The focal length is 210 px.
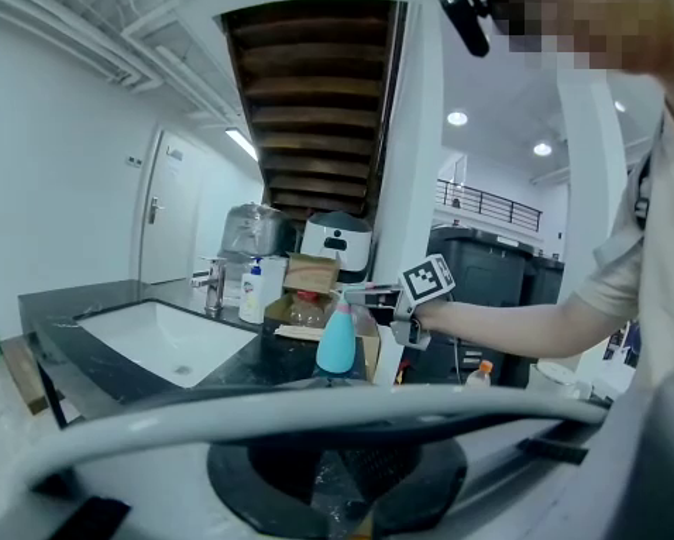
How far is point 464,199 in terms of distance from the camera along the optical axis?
610.0 centimetres

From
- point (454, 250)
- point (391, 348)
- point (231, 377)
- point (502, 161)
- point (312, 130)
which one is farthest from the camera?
point (502, 161)

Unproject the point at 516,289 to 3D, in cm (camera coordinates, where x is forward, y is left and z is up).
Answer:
(94.6, -95.3, -9.7)

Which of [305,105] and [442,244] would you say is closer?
[442,244]

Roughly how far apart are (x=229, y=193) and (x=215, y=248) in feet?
3.490

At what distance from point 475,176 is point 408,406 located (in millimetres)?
7952

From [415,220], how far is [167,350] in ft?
3.169

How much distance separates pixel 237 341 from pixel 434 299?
50.0 centimetres

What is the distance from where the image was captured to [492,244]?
0.888 metres

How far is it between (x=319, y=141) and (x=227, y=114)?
1.431 m

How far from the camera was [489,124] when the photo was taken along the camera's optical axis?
4267 millimetres

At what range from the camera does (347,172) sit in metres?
2.108

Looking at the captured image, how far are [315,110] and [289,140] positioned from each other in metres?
0.398

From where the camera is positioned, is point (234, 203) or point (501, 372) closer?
point (501, 372)

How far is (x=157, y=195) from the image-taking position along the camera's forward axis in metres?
2.067

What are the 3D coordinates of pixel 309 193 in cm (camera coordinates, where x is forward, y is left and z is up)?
(257.3, 33.8, 95.8)

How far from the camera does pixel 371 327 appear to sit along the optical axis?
1031mm

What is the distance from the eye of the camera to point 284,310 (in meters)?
1.163

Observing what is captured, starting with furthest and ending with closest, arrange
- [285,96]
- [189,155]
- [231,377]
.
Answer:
1. [189,155]
2. [285,96]
3. [231,377]

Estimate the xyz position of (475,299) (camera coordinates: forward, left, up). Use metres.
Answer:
(0.950, -0.686, -0.142)

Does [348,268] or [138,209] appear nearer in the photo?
[348,268]

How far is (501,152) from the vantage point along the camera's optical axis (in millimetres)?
5214

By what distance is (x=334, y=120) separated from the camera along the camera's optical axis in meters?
1.646
